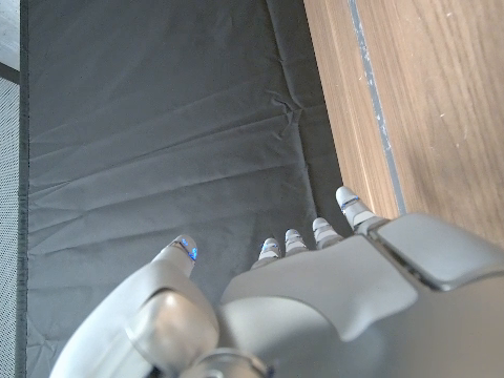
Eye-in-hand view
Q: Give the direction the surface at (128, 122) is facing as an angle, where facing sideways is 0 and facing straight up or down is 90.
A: 1°.
